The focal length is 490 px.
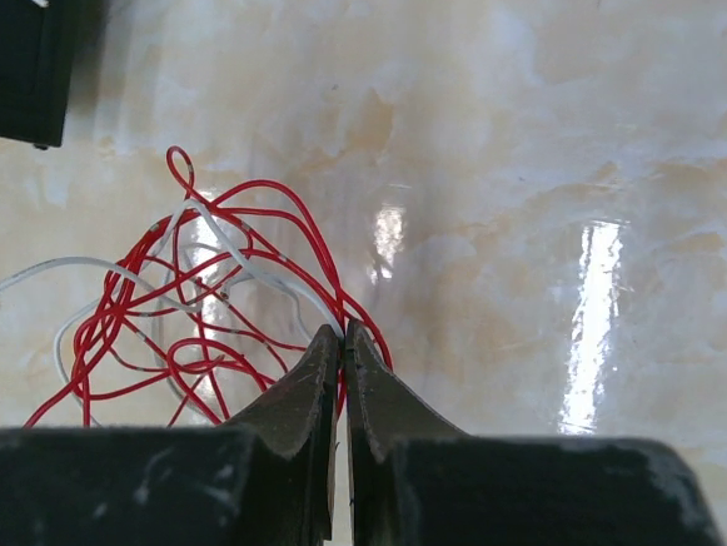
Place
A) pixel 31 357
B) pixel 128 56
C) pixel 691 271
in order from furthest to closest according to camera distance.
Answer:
1. pixel 31 357
2. pixel 128 56
3. pixel 691 271

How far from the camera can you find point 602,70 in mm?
152

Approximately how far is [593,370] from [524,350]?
0.075 ft

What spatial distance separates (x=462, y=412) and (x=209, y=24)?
0.168 metres

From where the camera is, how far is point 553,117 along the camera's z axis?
0.514 ft

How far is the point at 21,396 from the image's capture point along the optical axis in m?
0.217

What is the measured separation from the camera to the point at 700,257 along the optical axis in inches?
6.02

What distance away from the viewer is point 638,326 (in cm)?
15.9

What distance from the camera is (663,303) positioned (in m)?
0.157

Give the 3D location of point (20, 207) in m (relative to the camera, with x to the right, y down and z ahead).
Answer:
(-0.146, -0.028, 0.204)

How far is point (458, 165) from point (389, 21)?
5.4cm

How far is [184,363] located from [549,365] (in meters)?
0.139

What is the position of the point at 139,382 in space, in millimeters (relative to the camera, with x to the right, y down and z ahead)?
(-93, 46, 202)

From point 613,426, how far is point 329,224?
0.390 feet

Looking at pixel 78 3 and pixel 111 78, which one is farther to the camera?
pixel 111 78

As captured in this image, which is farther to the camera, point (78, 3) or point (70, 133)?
point (70, 133)

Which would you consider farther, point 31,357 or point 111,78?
point 31,357

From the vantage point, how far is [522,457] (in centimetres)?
3.3

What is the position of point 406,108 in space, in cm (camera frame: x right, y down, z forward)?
(1.4, -5.6, 16.6)

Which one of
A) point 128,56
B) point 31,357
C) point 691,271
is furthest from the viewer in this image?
point 31,357

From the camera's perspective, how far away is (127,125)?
18.9cm

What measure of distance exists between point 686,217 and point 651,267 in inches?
0.72

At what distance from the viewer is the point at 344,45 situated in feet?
0.551
